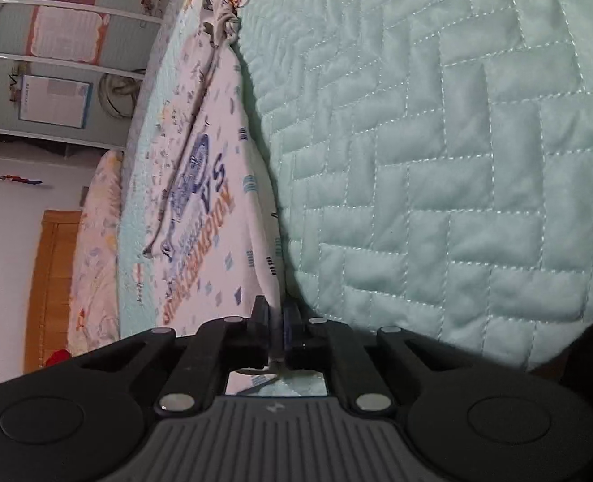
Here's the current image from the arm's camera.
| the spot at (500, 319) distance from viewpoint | 79 millimetres |
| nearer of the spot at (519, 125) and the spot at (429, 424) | The spot at (429, 424) |
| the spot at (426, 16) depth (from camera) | 97 millimetres |
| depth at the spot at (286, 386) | 149 millimetres |
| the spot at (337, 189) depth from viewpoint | 140 millimetres |
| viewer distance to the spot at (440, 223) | 98 millimetres |
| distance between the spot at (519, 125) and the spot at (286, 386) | 142 millimetres |
